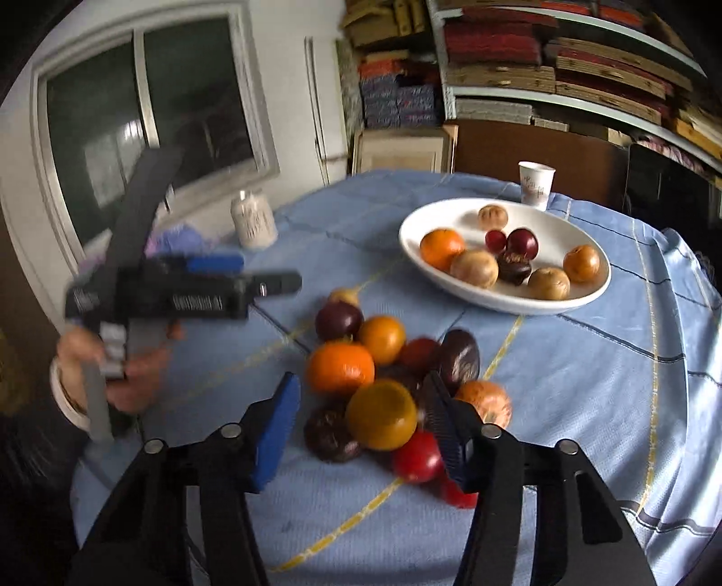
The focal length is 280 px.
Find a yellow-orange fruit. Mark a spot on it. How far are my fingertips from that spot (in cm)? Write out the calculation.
Where the fingertips would meet: at (365, 383), depth: about 12.9 cm
Yellow-orange fruit: at (381, 422), depth: about 12.4 cm
Ahead = object depth - fingertip depth = 12.4 - 12.9 = -0.5 cm
Right of the fingertips: about 0.8 cm
Down from the fingertips: about 1.8 cm
Total distance = sqrt(ahead^2 + right^2 + down^2) = sqrt((-0.5)^2 + 0.8^2 + 1.8^2) = 2.0 cm
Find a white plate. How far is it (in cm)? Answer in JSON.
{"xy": [451, 280], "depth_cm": 22.4}
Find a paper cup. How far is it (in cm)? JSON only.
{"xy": [536, 185], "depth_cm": 39.8}
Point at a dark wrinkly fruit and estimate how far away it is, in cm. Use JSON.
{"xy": [330, 435], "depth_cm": 14.9}
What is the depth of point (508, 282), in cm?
25.5
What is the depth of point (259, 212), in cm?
38.6
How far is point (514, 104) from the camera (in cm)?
90.7
